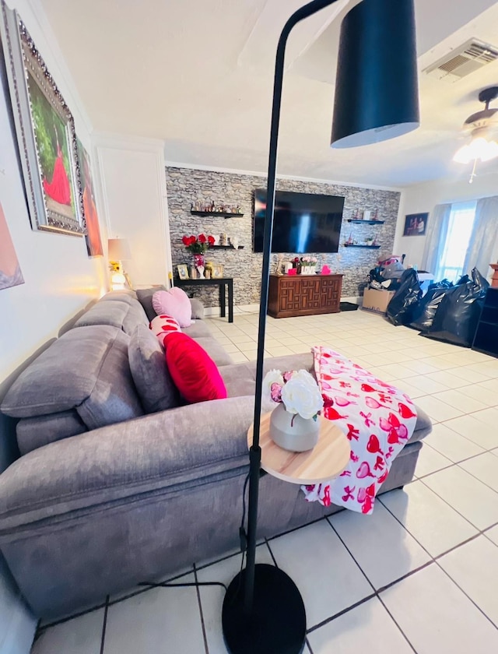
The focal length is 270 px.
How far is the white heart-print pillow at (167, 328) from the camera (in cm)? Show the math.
Edges: (154, 336), (175, 319)
True size ≈ 17.6 cm
Apparent size = √((175 - 154)² + (336 - 319)²) = 27 px
Distance = focal length × true size / apparent size = 270 × 17.6 / 27 = 176.0 cm
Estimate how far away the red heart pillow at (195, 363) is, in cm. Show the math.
Edges: (172, 332), (207, 401)
True size ≈ 30.1 cm
Apparent size = √((207 - 172)² + (401 - 332)²) = 77 px
Distance = focal length × true size / apparent size = 270 × 30.1 / 77 = 105.5 cm
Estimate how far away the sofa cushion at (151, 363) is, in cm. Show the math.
Edges: (136, 327), (166, 409)
True size ≈ 32.9 cm
Apparent size = √((166 - 136)² + (409 - 327)²) = 87 px
Distance = focal length × true size / apparent size = 270 × 32.9 / 87 = 102.1 cm
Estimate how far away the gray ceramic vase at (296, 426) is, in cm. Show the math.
Edges: (269, 422), (317, 440)
True size ≈ 14.1 cm
Apparent size = √((317 - 269)² + (440 - 422)²) = 51 px
Distance = focal length × true size / apparent size = 270 × 14.1 / 51 = 74.6 cm
